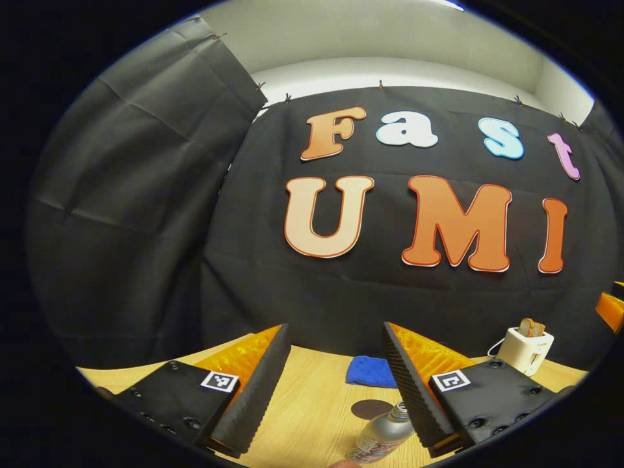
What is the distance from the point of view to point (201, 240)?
0.727 metres

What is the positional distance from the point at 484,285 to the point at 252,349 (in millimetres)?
628

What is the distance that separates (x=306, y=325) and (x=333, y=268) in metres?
0.231

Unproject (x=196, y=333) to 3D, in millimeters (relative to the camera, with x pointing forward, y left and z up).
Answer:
(642, 468, -439)

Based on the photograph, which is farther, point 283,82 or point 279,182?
point 283,82

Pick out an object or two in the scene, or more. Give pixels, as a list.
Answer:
- light wooden table (312,402)
- dark round coaster (371,409)

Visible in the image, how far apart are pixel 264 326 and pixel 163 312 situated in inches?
14.39

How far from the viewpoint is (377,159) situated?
2.096 feet

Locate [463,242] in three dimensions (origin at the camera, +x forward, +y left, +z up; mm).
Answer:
(465, -419, -25)

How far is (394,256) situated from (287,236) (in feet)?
1.112

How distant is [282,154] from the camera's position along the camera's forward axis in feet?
2.637

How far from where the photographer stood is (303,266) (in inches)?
24.94

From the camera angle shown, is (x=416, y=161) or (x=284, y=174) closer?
(x=416, y=161)

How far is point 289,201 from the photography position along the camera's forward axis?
2.318ft

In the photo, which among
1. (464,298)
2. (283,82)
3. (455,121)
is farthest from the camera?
(283,82)

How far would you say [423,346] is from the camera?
0.093 m

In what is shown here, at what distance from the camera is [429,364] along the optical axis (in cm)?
7.3

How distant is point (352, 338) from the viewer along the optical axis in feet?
1.807
